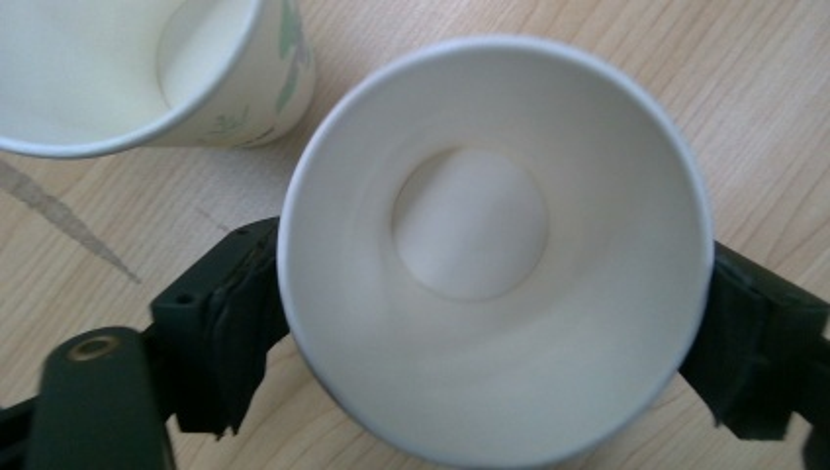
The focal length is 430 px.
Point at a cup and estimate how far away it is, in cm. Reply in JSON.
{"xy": [494, 245], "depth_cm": 15.0}
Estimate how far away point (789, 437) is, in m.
0.160
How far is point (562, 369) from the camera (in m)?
0.085
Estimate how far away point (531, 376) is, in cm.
8.7
